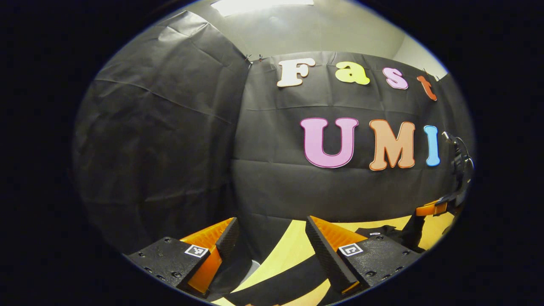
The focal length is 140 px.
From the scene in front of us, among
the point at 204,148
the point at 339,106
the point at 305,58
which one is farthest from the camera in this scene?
the point at 305,58

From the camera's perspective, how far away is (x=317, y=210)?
0.65m

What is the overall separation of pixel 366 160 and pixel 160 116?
3.013 feet

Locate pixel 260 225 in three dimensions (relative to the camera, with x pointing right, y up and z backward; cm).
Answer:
(-6.9, -50.1, -73.2)

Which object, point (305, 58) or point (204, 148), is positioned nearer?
point (204, 148)

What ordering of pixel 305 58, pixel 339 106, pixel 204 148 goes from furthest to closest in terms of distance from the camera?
pixel 305 58 > pixel 339 106 > pixel 204 148

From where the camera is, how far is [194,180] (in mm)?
481

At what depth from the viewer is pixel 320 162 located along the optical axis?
2.200 feet

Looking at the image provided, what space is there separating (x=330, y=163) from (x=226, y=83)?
0.78m

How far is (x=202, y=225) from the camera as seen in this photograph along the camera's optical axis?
474 millimetres

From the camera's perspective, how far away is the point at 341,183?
0.62 meters

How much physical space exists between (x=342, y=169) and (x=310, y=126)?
312mm

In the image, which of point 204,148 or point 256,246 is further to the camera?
point 256,246

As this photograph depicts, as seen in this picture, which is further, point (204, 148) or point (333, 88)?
point (333, 88)

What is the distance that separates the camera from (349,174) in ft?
1.99

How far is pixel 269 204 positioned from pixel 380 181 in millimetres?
648

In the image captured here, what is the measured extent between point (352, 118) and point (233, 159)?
0.78 metres

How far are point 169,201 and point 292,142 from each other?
2.197 ft

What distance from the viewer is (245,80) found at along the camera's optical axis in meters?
0.90

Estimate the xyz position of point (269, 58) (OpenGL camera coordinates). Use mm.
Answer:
(-19, 925, -868)

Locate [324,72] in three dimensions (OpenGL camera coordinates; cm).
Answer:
(34.5, 62.1, -68.3)

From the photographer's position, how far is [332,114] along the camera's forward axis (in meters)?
0.66

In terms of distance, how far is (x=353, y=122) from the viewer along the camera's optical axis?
0.60 metres
